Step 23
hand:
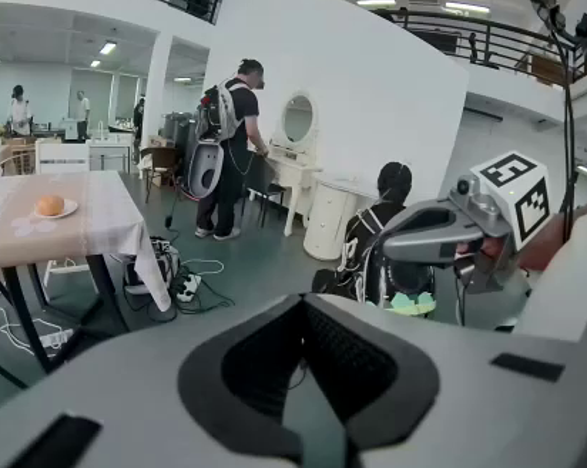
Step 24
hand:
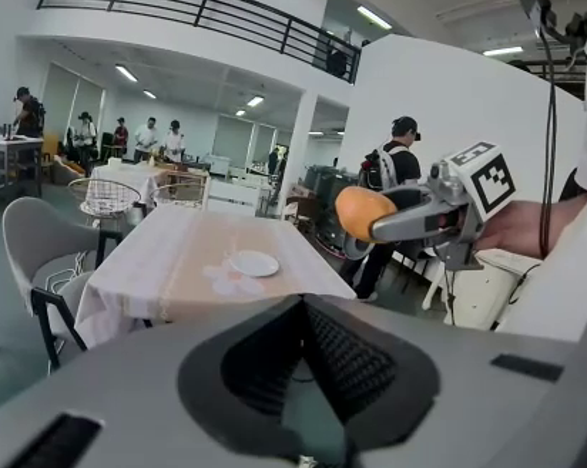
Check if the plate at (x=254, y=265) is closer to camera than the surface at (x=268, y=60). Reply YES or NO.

YES.

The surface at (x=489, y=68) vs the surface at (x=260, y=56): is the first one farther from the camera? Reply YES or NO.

NO.

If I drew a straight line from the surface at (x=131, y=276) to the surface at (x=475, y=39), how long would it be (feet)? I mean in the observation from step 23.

17.9

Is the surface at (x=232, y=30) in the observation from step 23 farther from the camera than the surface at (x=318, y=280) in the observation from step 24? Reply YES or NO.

YES.

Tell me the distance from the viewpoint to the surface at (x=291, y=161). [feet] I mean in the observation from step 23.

7.7

